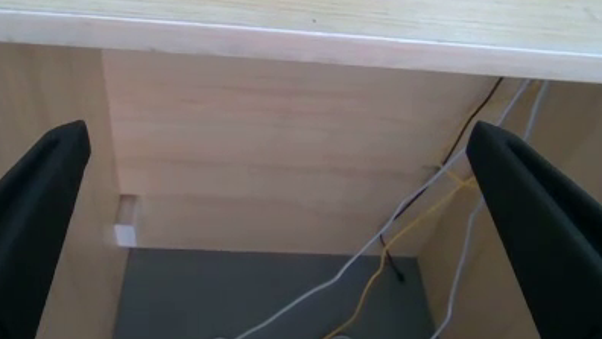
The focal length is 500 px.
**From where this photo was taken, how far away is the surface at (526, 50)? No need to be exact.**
Approx. 305 millimeters

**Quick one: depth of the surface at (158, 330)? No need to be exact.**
Approx. 1050 millimeters

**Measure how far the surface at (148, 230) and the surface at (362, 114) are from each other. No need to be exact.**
Approx. 554 millimeters

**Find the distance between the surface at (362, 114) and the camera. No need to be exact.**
Approx. 930 millimeters

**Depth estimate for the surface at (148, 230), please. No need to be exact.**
Approx. 1116 millimeters

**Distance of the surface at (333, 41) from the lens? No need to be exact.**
Approx. 285 millimeters

